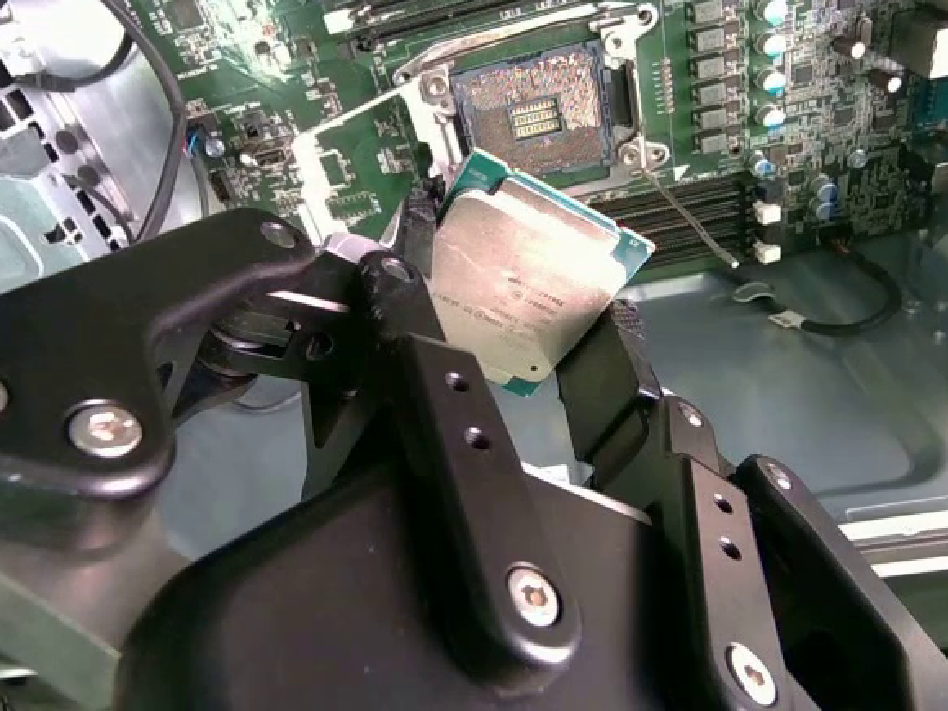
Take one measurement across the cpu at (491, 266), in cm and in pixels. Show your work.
Physical size ≈ 4.0 cm
Endpoints: (435, 236), (592, 322)
Size in pixels = √((592 - 435)² + (322 - 236)²) = 179 px
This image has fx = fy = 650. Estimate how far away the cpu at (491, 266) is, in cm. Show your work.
Distance = focal length · physical size / size in pixels = 650 · 4.0 / 179 = 14.5 cm
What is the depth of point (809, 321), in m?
0.262
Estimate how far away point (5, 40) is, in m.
0.260
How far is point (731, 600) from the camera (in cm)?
7.6
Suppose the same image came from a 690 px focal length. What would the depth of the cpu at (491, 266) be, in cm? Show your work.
Distance = focal length · physical size / size in pixels = 690 · 4.0 / 179 = 15.4 cm
